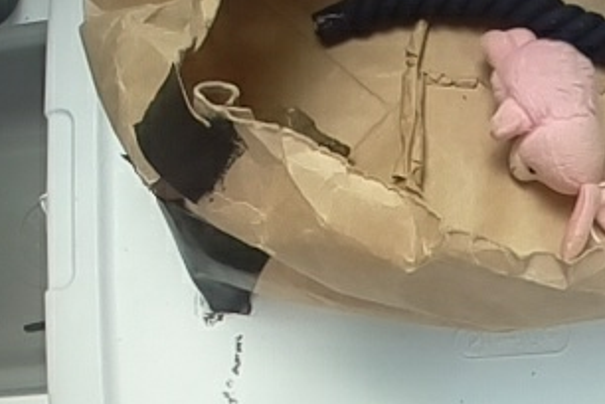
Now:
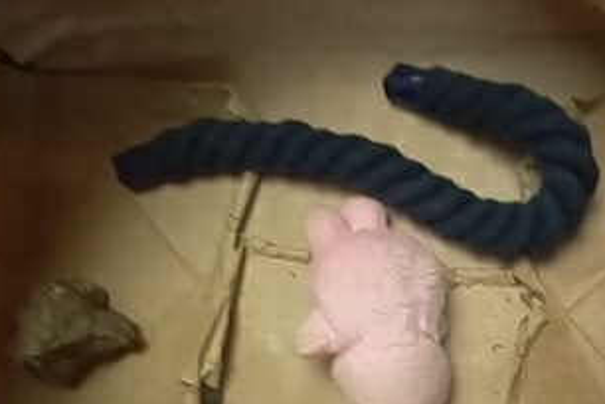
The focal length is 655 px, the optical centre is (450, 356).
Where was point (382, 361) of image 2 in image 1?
[569, 126]
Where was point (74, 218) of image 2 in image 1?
[276, 71]
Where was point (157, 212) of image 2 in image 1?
[346, 60]
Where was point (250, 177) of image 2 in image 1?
[422, 24]
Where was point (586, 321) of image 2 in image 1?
out of view
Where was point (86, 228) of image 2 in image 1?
[287, 78]
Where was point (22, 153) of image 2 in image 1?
[224, 24]
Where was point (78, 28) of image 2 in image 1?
out of view
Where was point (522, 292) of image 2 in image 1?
out of view
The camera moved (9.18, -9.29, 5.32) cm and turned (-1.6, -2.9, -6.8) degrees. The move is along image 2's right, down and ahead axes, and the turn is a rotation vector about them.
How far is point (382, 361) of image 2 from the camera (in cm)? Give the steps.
In image 1: (569, 126)
Lens distortion: small
With the camera's turn undone = (569, 126) rotated by (1.6, 2.9, 6.8) degrees = (633, 121)
Parallax in x = 633 - 382 = 251 px
Pixels from centre = 633 - 450 = 183 px
Depth = (focal length * move right - pixels from centre * move ahead) / parallax = (655 * 9.18 - 183 * 5.32) / 251 = (6012.9 - 973.56) / 251 = 5039.34 / 251 = 20.1 cm
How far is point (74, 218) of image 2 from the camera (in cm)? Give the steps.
In image 1: (276, 71)
Lens distortion: too large to triangulate
Depth ~ 23.6 cm
